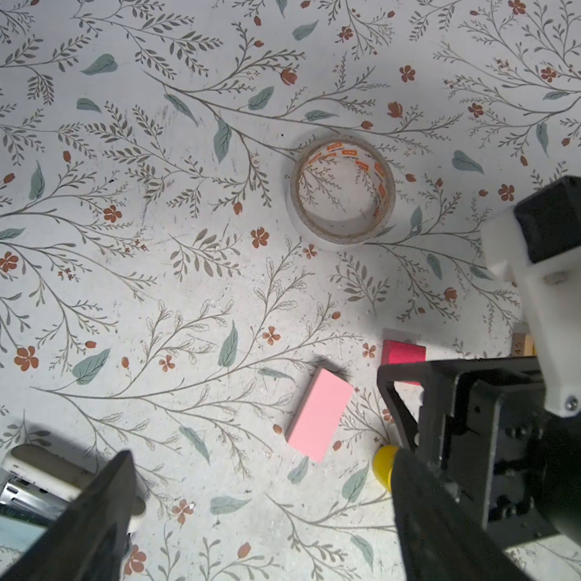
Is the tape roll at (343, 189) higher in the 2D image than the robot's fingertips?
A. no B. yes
B

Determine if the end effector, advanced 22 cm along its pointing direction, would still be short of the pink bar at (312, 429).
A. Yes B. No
B

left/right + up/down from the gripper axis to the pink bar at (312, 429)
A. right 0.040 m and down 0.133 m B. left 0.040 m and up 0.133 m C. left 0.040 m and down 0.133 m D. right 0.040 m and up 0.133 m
A

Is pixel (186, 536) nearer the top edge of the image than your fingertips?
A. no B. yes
A

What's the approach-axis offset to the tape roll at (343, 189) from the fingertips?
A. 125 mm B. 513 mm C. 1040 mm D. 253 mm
D

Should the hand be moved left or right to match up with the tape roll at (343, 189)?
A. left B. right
B

